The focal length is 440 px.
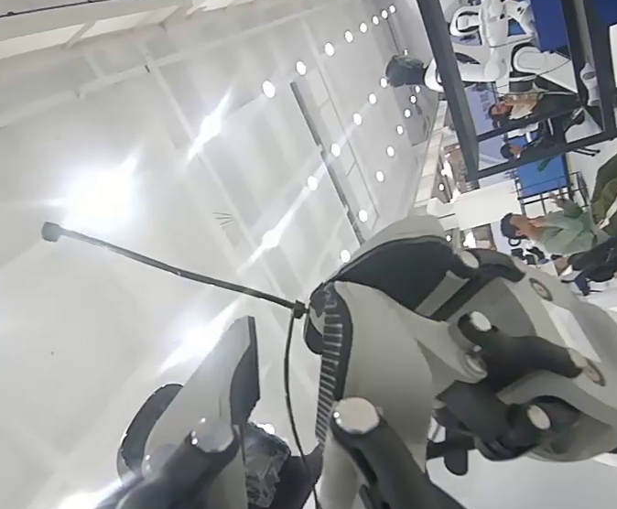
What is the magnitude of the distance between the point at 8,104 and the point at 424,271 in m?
5.643

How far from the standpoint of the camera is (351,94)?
851.7 centimetres

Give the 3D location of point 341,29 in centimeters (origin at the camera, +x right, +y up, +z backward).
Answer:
(71.1, 410.4, -870.5)

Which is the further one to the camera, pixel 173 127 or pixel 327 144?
pixel 327 144

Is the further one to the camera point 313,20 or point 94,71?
point 313,20

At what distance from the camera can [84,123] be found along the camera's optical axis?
16.930 feet

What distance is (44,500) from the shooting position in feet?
13.482

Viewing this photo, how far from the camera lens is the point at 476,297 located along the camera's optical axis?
0.172 meters

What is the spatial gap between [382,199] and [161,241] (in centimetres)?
446.6

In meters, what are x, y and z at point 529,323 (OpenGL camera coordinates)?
(0.079, -0.025, -0.156)

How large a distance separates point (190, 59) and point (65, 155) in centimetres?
235.2

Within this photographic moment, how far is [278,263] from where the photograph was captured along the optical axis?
6.952m

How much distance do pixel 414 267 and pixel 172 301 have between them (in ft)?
18.966

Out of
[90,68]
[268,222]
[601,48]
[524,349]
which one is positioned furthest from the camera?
[268,222]

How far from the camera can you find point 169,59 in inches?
238.05

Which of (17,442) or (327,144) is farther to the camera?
(327,144)

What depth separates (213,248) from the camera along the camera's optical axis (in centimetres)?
618.7

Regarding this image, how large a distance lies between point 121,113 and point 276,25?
3.351m

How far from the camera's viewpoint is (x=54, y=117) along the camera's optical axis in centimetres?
490.0

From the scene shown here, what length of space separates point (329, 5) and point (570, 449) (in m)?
9.454

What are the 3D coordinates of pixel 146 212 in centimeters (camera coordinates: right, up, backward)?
(-196.3, 53.6, -557.4)

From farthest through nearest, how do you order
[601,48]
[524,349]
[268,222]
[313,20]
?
[313,20], [268,222], [601,48], [524,349]

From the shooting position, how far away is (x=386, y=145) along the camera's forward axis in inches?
348.16
